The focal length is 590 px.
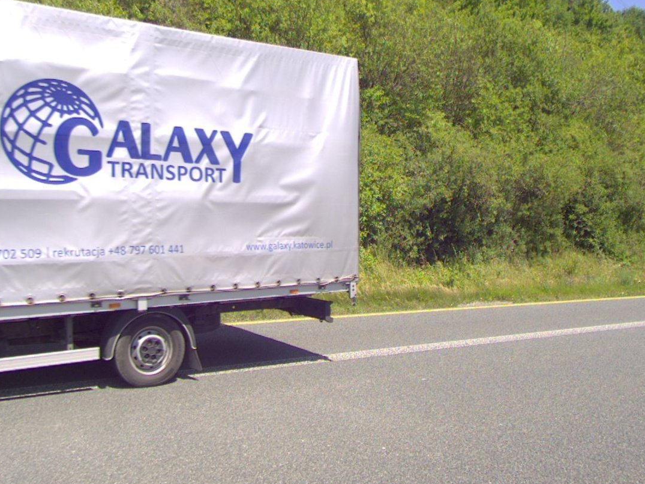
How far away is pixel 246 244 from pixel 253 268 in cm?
24

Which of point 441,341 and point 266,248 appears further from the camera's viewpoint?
point 441,341

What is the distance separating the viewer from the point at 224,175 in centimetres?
563

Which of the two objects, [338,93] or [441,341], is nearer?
[338,93]

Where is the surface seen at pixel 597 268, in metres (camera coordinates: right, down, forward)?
(8.78, 0.82, 20.15)

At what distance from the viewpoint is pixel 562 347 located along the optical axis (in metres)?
8.11

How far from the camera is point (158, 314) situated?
601cm

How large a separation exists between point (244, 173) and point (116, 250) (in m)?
1.46

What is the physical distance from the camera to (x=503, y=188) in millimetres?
19008

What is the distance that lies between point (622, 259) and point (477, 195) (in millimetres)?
7147

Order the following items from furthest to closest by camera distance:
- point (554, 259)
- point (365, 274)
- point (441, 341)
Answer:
1. point (554, 259)
2. point (441, 341)
3. point (365, 274)

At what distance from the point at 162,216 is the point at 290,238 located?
1397 mm

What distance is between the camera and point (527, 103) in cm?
2336

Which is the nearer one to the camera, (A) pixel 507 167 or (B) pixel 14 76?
(B) pixel 14 76

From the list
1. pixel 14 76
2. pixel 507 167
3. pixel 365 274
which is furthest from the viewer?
pixel 507 167

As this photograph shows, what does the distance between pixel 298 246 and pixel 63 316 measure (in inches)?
96.1

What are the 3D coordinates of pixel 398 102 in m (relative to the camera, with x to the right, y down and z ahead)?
(0.86, -1.55, 6.90)

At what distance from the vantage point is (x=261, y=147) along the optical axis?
19.2ft

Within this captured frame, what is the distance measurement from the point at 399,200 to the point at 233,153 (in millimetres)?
2173

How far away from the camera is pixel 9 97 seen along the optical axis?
4.39 metres

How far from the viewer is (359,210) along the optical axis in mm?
6643

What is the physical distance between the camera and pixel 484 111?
68.6ft

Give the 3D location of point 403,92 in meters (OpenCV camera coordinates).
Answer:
(0.93, -1.67, 6.97)
